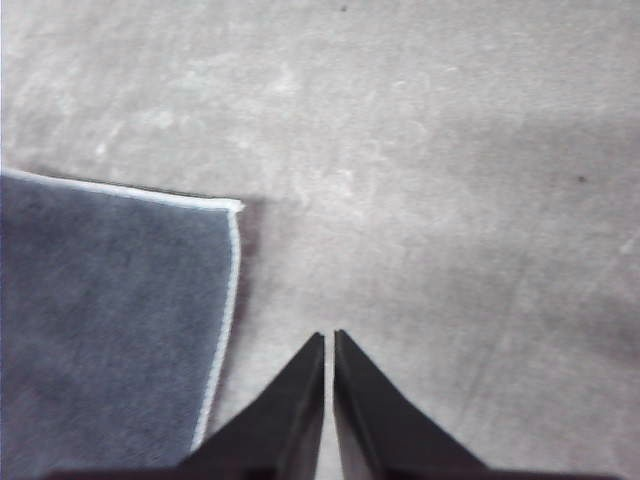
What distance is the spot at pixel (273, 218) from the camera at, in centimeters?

It's roughly 25 cm from the lens.

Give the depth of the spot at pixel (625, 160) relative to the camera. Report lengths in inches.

I'd say 8 in.

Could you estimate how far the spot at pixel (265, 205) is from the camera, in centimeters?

The spot at pixel (265, 205) sits about 25 cm away.

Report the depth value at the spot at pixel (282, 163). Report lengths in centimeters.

26 cm or so.

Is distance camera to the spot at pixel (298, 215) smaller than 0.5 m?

Yes

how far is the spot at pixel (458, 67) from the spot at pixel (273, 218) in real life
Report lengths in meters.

Just about 0.12 m.

